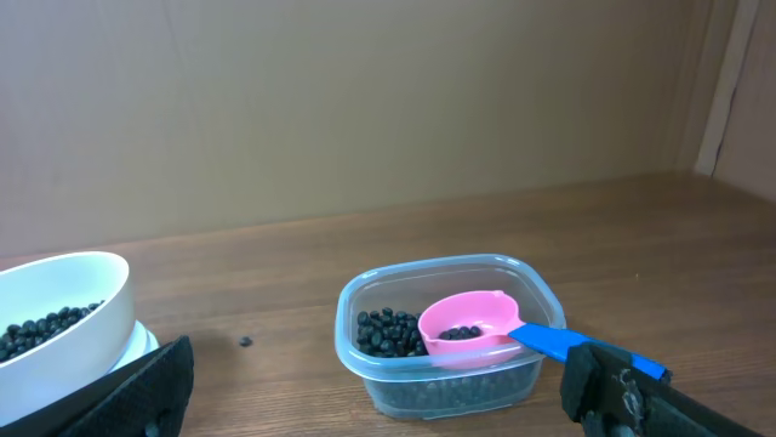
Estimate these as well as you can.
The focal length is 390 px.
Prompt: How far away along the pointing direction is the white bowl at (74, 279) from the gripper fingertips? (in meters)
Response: 0.238 m

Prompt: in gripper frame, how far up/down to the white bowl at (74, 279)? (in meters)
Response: down: 0.136 m

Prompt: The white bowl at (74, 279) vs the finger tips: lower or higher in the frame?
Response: higher

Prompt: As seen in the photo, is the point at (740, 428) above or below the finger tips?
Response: below

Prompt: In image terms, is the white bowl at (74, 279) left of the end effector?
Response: yes

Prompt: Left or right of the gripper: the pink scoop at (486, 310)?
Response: right

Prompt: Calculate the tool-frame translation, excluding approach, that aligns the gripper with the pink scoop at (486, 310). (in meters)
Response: right: 0.082 m; down: 0.128 m

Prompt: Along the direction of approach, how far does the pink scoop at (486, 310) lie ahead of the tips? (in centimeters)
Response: 18.6 cm

